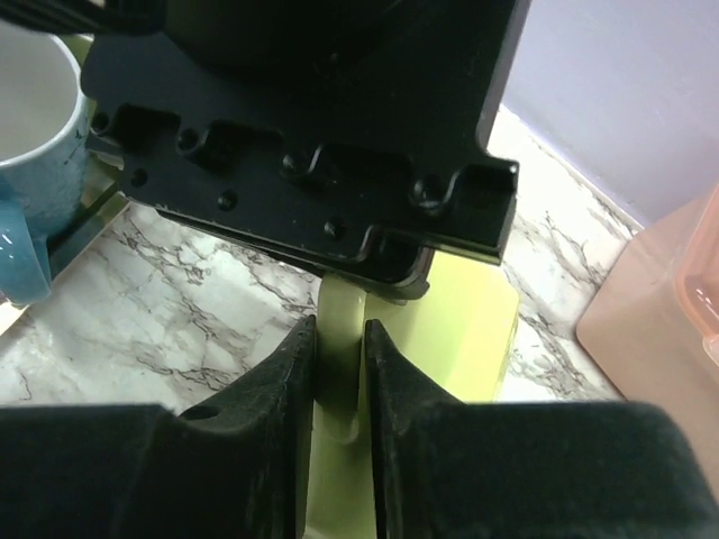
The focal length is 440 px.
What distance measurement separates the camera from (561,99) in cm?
47.0

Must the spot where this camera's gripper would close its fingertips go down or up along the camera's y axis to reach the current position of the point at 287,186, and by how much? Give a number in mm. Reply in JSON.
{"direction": "up", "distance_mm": 33}

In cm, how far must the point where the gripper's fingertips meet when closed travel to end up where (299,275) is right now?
16.4

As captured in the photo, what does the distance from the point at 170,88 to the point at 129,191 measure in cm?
2.0

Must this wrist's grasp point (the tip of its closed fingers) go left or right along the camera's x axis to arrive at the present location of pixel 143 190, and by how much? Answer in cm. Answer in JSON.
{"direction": "left", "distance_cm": 3.4}

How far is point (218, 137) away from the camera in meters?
0.072

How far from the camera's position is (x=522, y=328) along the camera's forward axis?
14.91 inches

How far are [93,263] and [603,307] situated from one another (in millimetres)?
390

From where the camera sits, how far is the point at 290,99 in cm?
6.5

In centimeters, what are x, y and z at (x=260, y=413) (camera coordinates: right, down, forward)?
(-1.8, 2.4, 7.5)

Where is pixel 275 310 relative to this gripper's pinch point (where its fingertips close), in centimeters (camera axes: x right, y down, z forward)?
(-5.2, 0.6, 14.3)

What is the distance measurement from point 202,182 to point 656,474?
0.072m

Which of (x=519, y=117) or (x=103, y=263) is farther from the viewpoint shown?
(x=519, y=117)

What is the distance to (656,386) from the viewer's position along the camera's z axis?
357 mm

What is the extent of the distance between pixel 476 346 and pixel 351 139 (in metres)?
0.117

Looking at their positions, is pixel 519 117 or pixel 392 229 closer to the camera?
pixel 392 229

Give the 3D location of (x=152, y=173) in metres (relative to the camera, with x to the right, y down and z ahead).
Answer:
(-0.038, -0.018, 0.079)

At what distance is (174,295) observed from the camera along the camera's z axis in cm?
26.8

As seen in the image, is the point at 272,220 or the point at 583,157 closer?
the point at 272,220

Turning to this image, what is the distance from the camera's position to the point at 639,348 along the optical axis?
34.6cm

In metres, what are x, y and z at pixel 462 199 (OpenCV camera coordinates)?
(0.013, -0.010, 0.059)

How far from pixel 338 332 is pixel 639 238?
0.455 m

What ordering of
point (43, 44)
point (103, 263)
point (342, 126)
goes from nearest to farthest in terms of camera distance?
1. point (342, 126)
2. point (43, 44)
3. point (103, 263)

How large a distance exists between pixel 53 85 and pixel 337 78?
0.626ft

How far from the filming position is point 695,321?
0.294 m

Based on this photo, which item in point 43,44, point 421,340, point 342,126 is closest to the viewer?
point 342,126

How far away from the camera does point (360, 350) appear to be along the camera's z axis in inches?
5.16
